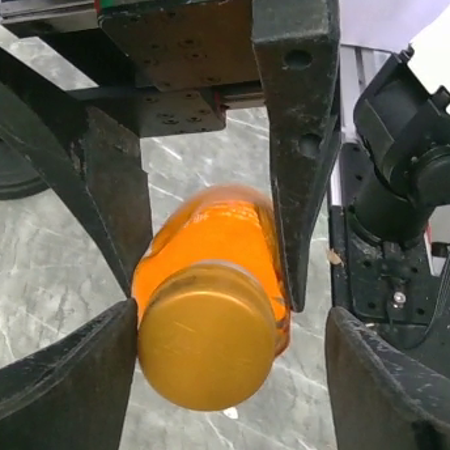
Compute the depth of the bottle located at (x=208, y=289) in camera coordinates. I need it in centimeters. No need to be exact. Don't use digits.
Fourteen centimetres

